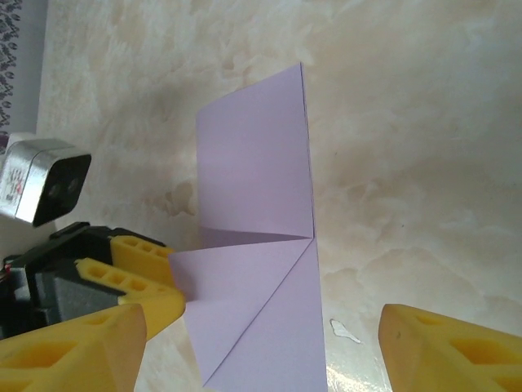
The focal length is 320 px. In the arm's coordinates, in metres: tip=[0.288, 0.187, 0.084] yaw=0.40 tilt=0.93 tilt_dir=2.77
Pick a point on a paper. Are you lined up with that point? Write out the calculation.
Paper: at (250, 287)
Where the gripper would land if lowered straight down: (374, 292)
Offset right in the image: about -0.078 m
Offset up in the image: about -0.005 m
Image right, in the arm's axes = (cos(yaw), sin(yaw)) = (cos(0.40), sin(0.40)) = (0.921, 0.389)
Image up, in the arm's axes = (-sin(yaw), cos(yaw)) = (-0.389, 0.921)
Move = offset right * image right + offset up * image up = -0.078 * (0.921, 0.389) + (-0.005) * (-0.389, 0.921) = (-0.070, -0.035) m
New position = tip + move = (0.288, 0.187) + (-0.070, -0.035) = (0.218, 0.152) m
Length of the move = sqrt((-0.070)^2 + (-0.035)^2) = 0.078 m
Lined up (within 0.02 m)? 0.078 >= 0.02, so no
